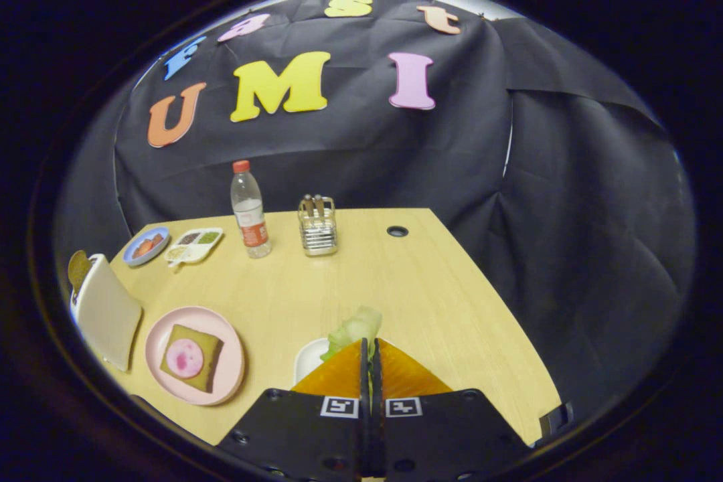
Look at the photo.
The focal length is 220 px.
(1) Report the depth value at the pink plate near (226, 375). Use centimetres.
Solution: That's 17.9 cm.
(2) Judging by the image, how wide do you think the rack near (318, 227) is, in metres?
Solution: Just about 0.075 m.
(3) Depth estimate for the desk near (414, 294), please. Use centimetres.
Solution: It's about 36.0 cm away.
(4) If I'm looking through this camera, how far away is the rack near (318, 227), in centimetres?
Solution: I'd estimate 42.3 cm.
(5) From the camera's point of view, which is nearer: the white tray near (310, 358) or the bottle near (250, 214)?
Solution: Should be the white tray.
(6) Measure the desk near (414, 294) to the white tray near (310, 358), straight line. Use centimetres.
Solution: Roughly 20.8 cm.
